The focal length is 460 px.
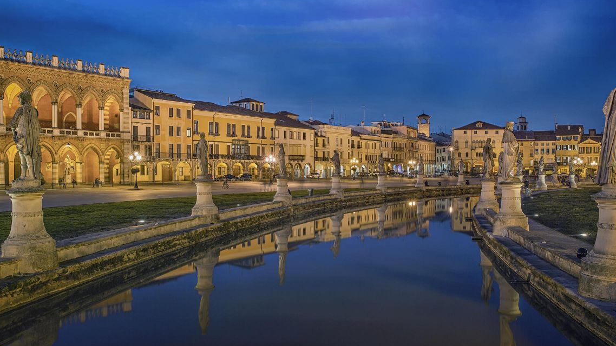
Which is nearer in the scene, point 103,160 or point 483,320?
point 483,320

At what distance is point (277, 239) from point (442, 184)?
4180cm

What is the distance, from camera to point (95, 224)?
48.3 feet

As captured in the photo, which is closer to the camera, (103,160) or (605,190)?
(605,190)

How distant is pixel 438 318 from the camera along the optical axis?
7812mm

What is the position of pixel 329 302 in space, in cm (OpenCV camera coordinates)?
(40, 246, 877)

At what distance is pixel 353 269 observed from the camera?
11.9 metres

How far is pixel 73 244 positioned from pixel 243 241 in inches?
277

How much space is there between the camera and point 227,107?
220ft

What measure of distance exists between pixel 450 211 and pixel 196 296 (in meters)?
22.0

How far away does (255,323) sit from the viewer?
24.7 feet

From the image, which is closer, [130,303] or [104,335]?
[104,335]

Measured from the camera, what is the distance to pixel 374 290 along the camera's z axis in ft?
32.0

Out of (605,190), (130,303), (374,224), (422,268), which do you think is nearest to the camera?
(605,190)

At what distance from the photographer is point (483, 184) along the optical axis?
69.9 feet

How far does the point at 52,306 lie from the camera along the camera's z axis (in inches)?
315

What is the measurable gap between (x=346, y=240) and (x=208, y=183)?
545cm

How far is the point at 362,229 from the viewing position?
20141 mm

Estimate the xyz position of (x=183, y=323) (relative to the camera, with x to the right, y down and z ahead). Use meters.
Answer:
(-2.05, 2.48, 7.53)

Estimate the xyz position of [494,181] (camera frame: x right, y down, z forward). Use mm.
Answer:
(8407, 380, 21054)

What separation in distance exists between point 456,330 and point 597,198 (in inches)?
111

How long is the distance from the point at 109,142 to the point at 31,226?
43916 mm

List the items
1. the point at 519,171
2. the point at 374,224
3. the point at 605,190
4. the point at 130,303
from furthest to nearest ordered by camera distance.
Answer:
1. the point at 519,171
2. the point at 374,224
3. the point at 130,303
4. the point at 605,190
